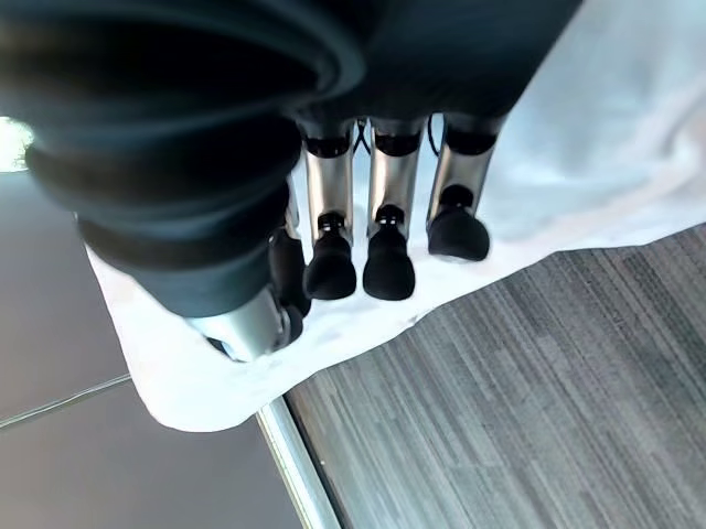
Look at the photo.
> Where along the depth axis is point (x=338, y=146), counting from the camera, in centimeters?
11.7 centimeters.
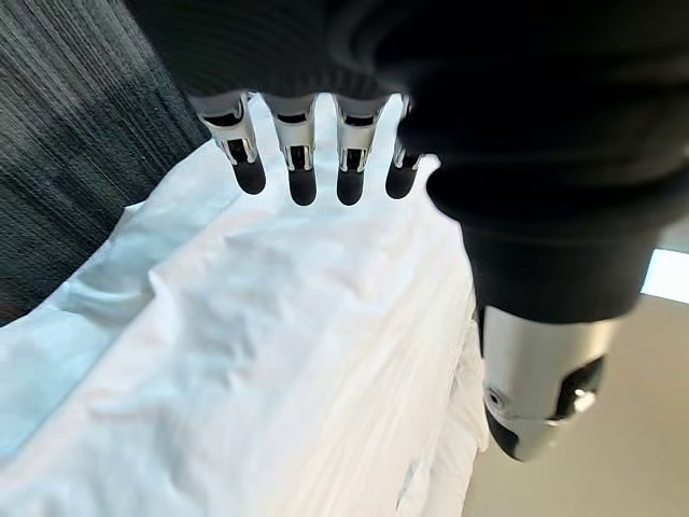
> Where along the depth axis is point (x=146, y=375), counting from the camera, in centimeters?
21.5 centimeters.
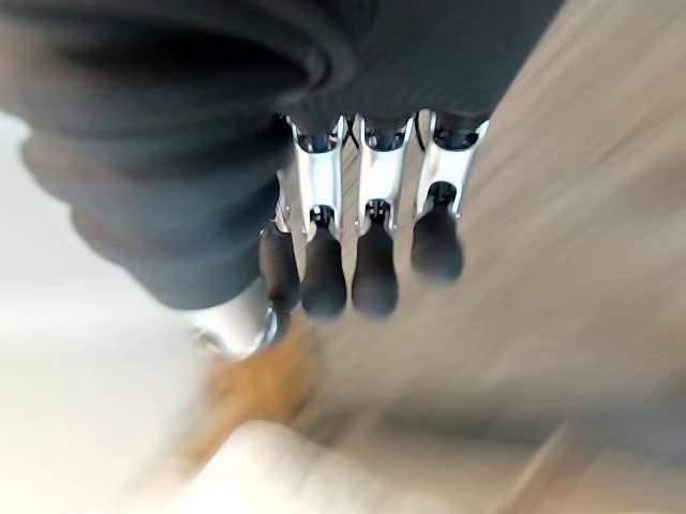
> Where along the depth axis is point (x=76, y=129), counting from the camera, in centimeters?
4.8 centimeters.
